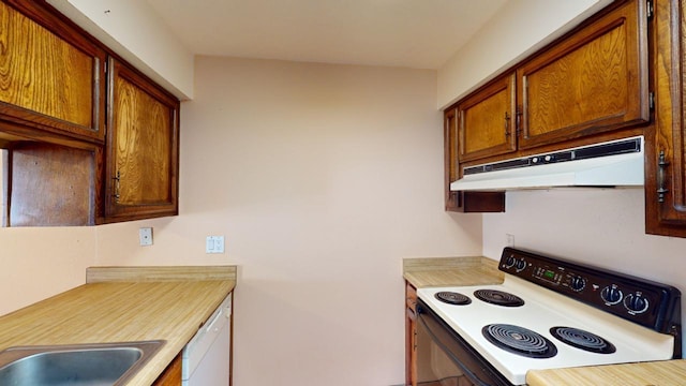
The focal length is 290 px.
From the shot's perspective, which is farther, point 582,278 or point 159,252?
point 159,252

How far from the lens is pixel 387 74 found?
2.08 m

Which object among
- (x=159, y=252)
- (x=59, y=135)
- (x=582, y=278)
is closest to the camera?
(x=59, y=135)

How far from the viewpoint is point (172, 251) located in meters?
1.90

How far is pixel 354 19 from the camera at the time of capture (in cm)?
154

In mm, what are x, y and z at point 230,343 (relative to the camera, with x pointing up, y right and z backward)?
(-1003, -746, -1909)

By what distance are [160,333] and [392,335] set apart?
1486 millimetres

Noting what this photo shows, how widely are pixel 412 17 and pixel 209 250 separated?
187 centimetres

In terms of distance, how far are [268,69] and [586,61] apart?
68.1 inches

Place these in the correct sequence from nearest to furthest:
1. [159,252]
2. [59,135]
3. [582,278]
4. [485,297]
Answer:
[59,135] < [582,278] < [485,297] < [159,252]

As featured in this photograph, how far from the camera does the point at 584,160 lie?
3.35ft

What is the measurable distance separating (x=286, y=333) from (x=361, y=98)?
68.0 inches

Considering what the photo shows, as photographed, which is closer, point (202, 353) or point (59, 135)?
point (59, 135)

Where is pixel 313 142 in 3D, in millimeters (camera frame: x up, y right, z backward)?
(356, -206, -2004)

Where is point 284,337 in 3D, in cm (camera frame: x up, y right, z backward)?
(-99, -40, -196)

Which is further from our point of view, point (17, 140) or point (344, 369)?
point (344, 369)

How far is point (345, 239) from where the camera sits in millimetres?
2029

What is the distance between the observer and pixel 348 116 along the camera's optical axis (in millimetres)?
2037

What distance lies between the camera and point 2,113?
2.82ft

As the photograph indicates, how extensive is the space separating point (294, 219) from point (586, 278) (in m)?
1.61

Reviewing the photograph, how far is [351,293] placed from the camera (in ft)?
6.65

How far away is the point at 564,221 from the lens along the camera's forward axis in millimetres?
1499

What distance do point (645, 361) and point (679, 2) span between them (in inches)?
44.6
